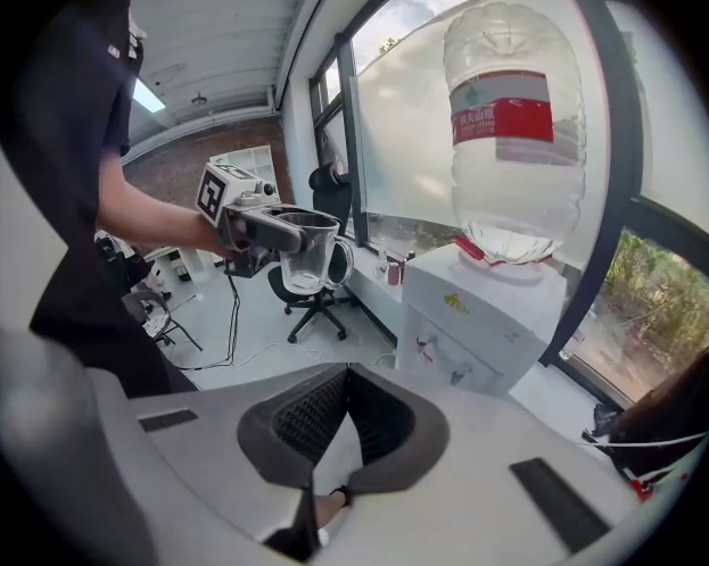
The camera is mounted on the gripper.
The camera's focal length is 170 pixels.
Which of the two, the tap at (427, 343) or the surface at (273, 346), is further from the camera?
the surface at (273, 346)
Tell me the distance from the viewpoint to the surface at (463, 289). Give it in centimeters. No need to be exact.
roughly 25 centimeters
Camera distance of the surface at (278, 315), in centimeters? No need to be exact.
roughly 157 centimeters
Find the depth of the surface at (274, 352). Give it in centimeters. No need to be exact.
roughly 119 centimeters
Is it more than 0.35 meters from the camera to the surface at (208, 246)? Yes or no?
no
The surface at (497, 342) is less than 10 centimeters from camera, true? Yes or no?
no
